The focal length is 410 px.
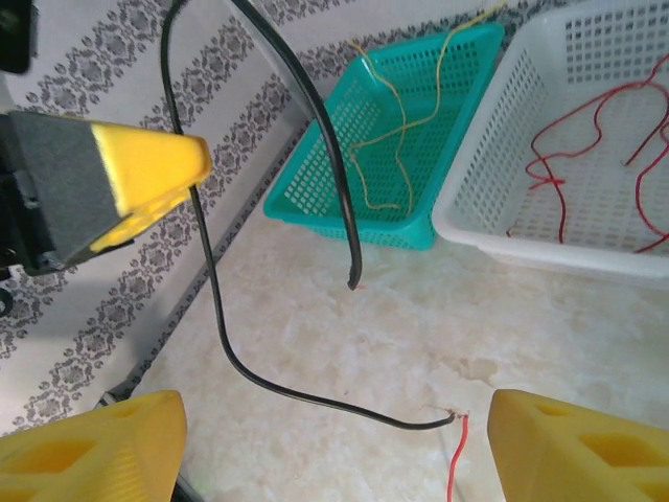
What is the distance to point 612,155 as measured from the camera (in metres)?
0.467

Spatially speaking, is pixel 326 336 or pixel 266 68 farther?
pixel 266 68

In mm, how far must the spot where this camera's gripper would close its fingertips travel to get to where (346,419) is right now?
406

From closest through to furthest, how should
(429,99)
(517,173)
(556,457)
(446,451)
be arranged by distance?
(556,457) → (446,451) → (517,173) → (429,99)

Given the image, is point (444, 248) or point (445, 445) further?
point (444, 248)

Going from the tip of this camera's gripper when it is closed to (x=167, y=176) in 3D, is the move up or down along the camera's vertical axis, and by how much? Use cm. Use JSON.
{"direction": "up", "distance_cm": 6.7}

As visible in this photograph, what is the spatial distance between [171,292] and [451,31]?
656mm

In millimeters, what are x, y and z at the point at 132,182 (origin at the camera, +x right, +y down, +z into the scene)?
(-76, -28, 154)

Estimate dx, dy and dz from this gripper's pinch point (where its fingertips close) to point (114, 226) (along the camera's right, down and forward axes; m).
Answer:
(-0.085, -0.046, 0.064)

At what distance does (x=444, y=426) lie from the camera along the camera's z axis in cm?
41.0

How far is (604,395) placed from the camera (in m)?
0.356

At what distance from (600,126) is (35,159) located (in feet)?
1.866

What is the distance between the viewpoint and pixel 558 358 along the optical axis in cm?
39.1

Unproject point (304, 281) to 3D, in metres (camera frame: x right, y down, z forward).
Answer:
(-0.046, 0.040, 0.626)

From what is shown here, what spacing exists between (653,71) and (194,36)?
0.703m

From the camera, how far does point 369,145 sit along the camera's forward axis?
2.311 ft

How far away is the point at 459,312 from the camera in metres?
0.469

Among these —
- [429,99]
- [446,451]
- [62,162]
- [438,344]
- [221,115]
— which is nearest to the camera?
[62,162]

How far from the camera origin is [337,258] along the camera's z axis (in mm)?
618

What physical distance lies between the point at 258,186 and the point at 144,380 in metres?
0.446

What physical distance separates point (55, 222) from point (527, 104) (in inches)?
21.44

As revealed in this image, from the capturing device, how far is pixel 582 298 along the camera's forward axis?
40.8 cm

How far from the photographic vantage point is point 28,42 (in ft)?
0.598

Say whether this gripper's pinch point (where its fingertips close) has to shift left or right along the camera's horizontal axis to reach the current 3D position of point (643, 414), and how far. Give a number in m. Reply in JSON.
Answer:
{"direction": "right", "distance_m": 0.254}

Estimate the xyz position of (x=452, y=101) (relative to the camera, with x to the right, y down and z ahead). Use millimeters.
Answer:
(191, -250, 667)

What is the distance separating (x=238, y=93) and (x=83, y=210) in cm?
74.1

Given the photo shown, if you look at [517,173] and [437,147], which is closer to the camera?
[517,173]
